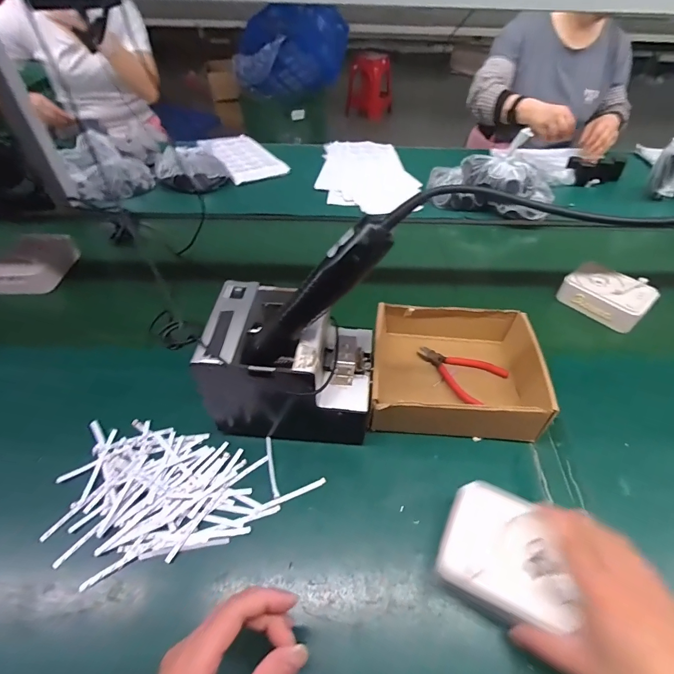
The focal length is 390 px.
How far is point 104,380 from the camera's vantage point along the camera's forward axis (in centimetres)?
74.9

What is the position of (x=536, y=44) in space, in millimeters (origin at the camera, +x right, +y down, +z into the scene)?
(556, -812, 1055)

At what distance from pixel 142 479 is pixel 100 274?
51.9 centimetres

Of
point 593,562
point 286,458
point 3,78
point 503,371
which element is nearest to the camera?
point 593,562

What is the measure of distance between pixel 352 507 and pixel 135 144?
1093 millimetres

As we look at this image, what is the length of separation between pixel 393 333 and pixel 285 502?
0.939ft

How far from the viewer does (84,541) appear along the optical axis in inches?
16.22

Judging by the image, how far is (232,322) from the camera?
0.42m

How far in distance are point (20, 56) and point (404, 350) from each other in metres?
1.35

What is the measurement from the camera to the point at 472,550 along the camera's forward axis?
0.35 metres

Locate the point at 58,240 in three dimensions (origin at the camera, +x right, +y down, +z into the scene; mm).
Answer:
(-484, -168, 698)

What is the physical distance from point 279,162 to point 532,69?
77.7 cm

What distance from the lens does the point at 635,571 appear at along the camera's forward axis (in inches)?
11.68

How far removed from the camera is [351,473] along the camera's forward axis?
0.46 metres

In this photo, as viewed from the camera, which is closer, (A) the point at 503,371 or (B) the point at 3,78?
(A) the point at 503,371

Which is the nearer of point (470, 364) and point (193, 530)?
point (193, 530)

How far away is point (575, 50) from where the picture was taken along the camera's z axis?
1067mm

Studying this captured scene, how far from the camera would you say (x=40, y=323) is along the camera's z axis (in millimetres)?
752

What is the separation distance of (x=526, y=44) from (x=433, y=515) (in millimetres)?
1260

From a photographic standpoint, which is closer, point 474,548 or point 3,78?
point 474,548

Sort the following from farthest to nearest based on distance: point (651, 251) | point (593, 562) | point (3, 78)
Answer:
1. point (651, 251)
2. point (3, 78)
3. point (593, 562)

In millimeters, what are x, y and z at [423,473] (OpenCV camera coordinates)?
(104, 164, 456)

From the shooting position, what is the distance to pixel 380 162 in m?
1.04
